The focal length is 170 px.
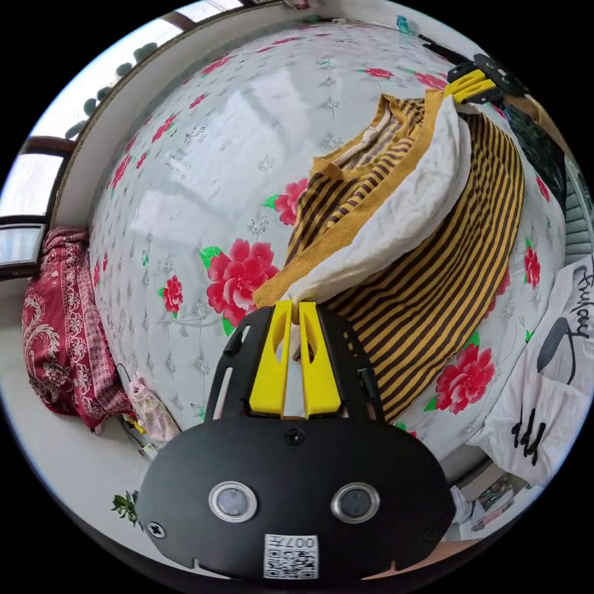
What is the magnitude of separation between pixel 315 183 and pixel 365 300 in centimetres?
15.8

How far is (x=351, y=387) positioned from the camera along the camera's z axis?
67mm

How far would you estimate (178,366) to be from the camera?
31.5 centimetres

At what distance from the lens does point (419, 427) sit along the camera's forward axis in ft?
0.673

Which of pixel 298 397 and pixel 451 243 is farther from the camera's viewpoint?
pixel 298 397

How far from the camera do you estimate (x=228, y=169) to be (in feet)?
0.839

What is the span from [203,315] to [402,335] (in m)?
0.312

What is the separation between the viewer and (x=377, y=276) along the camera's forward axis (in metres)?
0.178

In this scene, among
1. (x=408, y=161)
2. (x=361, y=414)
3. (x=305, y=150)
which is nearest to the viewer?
(x=361, y=414)

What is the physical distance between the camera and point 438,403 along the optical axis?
0.197m

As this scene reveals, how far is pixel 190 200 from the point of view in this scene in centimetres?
28.1

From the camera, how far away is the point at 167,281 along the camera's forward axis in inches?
12.06

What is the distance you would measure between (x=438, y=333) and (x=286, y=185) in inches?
11.52

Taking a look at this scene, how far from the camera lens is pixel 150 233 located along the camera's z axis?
32.2 centimetres

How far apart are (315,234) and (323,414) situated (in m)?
0.207

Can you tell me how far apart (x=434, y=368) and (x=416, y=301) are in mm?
86

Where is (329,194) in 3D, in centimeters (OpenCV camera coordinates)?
(3.8, -14.0, 20.2)

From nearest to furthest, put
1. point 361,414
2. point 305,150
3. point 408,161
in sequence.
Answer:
point 361,414, point 408,161, point 305,150

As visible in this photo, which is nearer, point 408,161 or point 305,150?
point 408,161

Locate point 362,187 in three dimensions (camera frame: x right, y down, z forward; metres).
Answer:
(0.075, -0.138, 0.177)

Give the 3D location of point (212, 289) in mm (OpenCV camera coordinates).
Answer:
(-151, -20, 275)

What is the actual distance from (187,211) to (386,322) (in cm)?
40.5

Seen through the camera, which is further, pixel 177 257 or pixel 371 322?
pixel 177 257
